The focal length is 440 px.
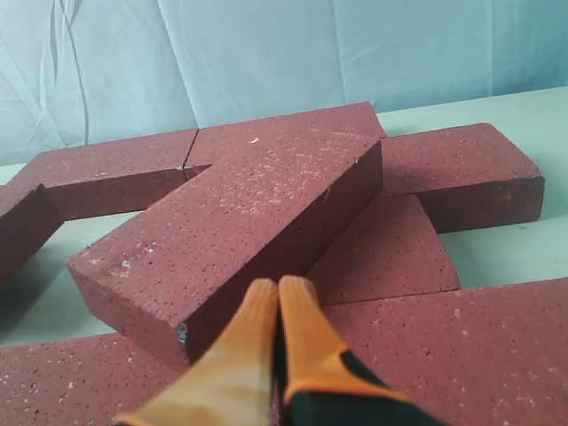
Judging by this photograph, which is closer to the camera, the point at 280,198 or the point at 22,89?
the point at 280,198

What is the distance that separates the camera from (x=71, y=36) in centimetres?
65.7

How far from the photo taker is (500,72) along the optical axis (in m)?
0.677

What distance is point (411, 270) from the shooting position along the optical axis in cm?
30.9

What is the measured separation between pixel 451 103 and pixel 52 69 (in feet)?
2.010

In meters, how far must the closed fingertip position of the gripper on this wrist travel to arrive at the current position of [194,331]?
0.136

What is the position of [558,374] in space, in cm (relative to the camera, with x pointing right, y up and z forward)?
(14.3, -9.3, 22.9)

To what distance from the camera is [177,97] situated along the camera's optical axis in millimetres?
703

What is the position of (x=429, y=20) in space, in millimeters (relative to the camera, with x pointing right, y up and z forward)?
(212, 252, 639)

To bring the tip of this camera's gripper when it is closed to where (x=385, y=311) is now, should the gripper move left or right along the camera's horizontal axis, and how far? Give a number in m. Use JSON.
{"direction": "right", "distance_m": 0.066}

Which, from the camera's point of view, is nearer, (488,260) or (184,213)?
(184,213)

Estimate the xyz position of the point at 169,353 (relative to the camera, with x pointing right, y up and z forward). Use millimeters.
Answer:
(-65, -92, 256)

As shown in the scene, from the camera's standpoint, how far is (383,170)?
42.8 centimetres

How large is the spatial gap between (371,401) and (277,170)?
0.298m

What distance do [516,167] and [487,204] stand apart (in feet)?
0.140

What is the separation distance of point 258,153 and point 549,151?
337 millimetres

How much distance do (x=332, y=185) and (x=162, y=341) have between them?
0.158 metres

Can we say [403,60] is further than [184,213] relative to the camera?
Yes

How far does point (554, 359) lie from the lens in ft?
0.774

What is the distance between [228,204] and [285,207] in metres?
0.045

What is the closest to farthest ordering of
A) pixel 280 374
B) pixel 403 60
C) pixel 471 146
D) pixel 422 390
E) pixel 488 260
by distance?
pixel 280 374
pixel 422 390
pixel 488 260
pixel 471 146
pixel 403 60

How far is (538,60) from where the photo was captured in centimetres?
66.8

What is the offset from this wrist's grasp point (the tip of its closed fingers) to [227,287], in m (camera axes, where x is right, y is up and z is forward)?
(-0.032, -0.022, 0.135)

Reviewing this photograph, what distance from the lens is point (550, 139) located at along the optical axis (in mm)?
517

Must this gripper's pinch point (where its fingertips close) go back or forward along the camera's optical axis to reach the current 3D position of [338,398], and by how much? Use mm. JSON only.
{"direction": "back", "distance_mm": 54}

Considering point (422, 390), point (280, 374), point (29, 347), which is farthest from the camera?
point (29, 347)

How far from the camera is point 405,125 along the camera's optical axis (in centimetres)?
62.2
